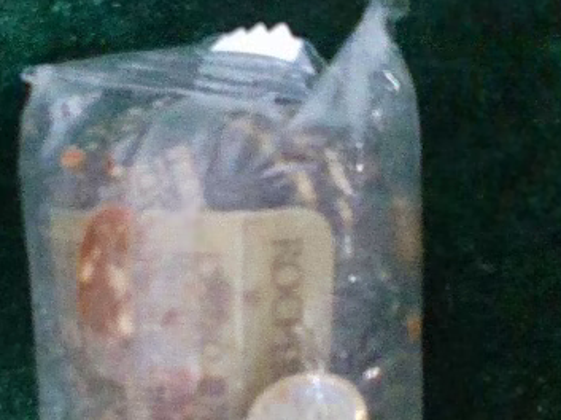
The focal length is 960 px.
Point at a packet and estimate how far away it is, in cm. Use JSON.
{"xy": [221, 194], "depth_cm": 9.9}
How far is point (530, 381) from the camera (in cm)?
12.7
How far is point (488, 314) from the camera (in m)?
0.126
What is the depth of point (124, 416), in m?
0.106
